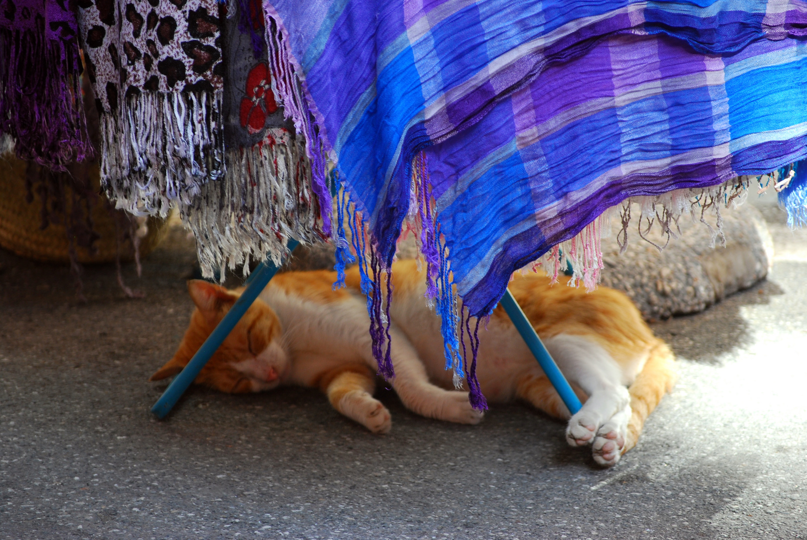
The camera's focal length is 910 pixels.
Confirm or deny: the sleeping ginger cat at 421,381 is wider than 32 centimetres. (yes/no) no
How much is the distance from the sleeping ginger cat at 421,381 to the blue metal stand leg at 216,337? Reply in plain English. Around 18.7 centimetres.
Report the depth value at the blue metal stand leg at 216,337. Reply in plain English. I'd say 79.0 centimetres.
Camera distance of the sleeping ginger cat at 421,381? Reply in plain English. I'd say 82.5 centimetres.
